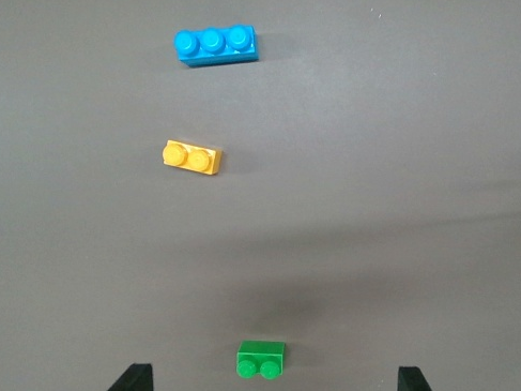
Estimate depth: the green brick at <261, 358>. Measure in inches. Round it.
~22 in
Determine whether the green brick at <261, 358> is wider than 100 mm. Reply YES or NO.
NO
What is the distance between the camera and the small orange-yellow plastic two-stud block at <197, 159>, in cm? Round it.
~51 cm
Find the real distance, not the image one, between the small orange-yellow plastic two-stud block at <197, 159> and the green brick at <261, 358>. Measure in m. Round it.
~0.28 m
